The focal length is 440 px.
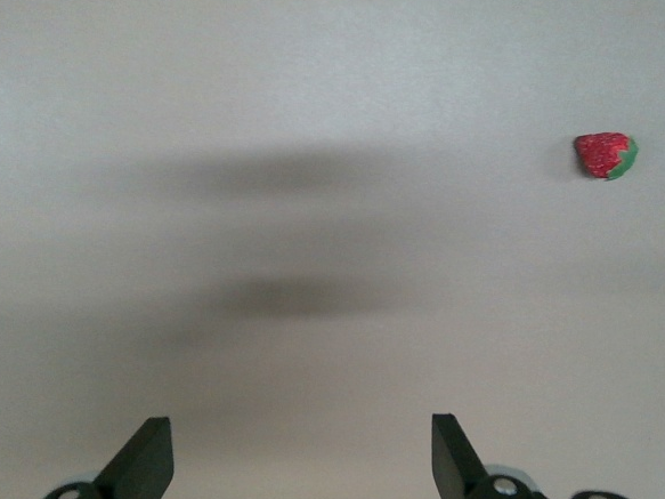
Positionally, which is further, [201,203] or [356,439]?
[356,439]

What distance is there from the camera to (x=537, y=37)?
30.4 centimetres

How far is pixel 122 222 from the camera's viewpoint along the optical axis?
0.347m

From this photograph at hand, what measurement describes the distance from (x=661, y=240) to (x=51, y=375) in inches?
20.47

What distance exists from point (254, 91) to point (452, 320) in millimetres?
235

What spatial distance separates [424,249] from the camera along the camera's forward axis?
1.138ft

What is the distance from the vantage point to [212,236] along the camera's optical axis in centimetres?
34.8

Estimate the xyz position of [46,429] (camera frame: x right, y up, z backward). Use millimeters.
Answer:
(-265, -167, -401)

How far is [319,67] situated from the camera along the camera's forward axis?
1.026 ft

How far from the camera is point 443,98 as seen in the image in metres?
0.316

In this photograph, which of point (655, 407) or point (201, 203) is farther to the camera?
point (655, 407)

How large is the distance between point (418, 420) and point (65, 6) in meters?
0.421

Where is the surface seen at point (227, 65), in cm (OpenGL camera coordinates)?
(-7.4, 13.0, -31.4)

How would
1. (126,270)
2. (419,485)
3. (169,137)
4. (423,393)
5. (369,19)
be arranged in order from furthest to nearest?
1. (419,485)
2. (423,393)
3. (126,270)
4. (169,137)
5. (369,19)

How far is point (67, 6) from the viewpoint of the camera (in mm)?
306

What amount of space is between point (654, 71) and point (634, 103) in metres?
0.023

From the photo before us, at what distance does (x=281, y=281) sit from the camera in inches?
14.05

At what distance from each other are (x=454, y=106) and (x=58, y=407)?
0.423 metres

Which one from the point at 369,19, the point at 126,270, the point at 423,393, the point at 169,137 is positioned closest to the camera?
the point at 369,19

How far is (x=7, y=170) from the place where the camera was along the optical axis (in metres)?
0.338

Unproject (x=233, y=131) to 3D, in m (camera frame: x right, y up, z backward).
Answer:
(-0.073, 0.086, -0.326)

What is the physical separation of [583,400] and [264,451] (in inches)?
11.36

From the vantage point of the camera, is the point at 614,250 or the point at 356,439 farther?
the point at 356,439
